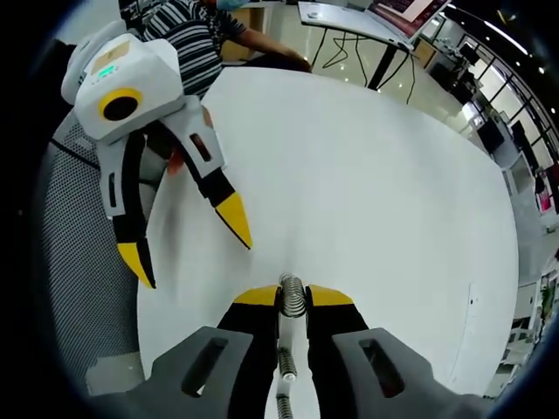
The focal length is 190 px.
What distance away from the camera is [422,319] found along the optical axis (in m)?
0.183

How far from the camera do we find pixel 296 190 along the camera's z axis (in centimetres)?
23.4

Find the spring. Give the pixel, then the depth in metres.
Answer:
(293, 296), 0.109 metres

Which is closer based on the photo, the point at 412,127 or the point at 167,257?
the point at 167,257

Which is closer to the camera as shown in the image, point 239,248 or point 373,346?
point 373,346

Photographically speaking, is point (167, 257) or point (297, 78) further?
point (297, 78)

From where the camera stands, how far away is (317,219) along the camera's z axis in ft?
0.732

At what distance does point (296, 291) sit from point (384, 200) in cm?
20.0

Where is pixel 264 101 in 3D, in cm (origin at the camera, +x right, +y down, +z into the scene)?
(-4.0, -19.0, 29.1)

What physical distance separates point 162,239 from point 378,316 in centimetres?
29.2

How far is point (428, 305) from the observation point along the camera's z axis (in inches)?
7.51

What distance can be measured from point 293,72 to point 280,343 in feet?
1.614

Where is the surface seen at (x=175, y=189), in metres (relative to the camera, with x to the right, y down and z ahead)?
(-0.151, -0.024, 0.219)

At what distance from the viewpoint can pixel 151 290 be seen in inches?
6.65

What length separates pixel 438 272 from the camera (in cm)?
21.1

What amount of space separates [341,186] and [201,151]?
184 mm

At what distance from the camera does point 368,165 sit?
0.859 feet

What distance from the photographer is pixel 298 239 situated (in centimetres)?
21.2
